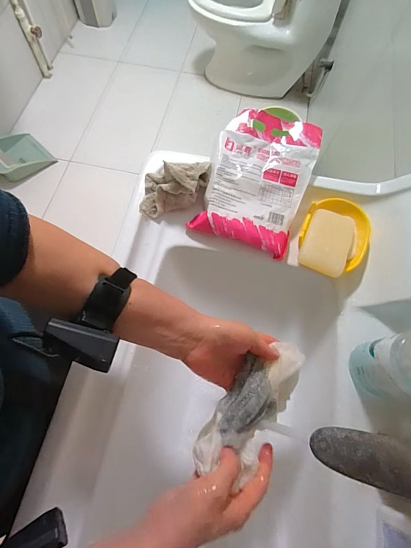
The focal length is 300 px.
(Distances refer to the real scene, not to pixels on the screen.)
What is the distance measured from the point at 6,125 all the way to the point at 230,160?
194.5 cm

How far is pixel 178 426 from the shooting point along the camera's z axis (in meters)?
0.511

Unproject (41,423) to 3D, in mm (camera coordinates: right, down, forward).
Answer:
(-197, 177, 359)

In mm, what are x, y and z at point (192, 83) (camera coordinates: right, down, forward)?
(-84, -1197, 1881)

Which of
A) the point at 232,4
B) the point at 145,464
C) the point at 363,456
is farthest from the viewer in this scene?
the point at 232,4

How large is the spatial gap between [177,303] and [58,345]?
0.418ft

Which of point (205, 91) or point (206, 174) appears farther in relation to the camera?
point (205, 91)

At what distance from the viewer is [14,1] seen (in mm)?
1482

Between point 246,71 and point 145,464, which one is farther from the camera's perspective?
point 246,71

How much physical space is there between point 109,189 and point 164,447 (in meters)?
1.552

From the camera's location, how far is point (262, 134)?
0.529 meters

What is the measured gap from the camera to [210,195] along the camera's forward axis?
0.501 meters

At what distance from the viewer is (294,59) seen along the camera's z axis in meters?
1.587

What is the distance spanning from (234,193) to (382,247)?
249 millimetres

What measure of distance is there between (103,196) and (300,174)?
1470 millimetres

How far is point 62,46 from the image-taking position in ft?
6.195

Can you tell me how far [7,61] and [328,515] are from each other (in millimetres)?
2322

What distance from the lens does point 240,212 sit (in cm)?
50.0

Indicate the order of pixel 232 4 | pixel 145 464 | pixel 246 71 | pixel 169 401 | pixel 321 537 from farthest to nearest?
pixel 246 71
pixel 232 4
pixel 169 401
pixel 145 464
pixel 321 537

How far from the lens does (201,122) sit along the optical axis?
2021 mm

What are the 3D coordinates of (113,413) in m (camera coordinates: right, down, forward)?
(-0.126, 0.188, 0.412)

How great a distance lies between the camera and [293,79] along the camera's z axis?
1.710 metres

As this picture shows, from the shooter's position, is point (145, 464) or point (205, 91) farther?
point (205, 91)
